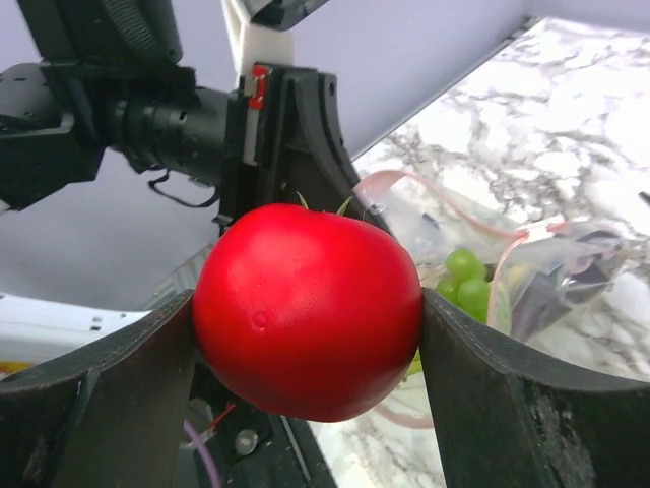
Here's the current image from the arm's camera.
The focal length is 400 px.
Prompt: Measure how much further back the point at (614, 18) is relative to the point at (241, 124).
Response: About 41.3 centimetres.

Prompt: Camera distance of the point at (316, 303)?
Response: About 11.1 centimetres.

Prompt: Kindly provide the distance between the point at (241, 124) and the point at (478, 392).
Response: About 17.1 centimetres.

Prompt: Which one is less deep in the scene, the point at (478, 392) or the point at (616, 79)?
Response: The point at (478, 392).

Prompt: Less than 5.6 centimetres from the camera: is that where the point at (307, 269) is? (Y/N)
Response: N.

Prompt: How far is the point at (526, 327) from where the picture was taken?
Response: About 32.0 centimetres.

